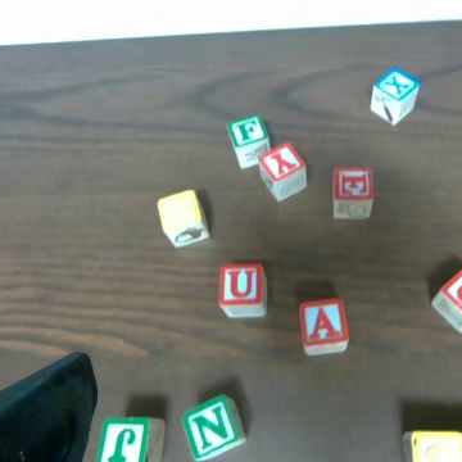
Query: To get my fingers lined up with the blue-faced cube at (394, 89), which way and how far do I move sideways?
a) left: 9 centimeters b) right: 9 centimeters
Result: b
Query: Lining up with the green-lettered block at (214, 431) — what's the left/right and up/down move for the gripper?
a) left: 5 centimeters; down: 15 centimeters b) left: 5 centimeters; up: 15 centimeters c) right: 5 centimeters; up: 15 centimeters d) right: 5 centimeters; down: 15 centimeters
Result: a
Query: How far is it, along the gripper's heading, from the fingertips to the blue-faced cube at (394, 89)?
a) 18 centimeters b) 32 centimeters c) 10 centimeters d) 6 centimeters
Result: b
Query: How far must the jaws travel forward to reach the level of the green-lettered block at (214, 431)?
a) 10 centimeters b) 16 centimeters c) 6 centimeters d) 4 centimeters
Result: a
